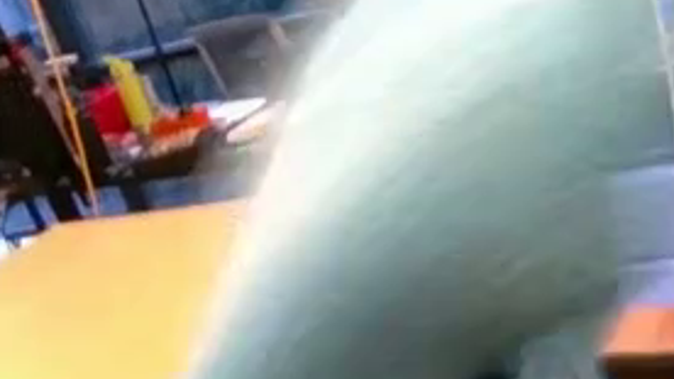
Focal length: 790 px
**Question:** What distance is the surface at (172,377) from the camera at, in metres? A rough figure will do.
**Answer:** 0.84 metres

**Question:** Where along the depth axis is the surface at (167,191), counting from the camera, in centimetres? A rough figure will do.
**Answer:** 237 centimetres

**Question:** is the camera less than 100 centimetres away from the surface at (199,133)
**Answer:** no

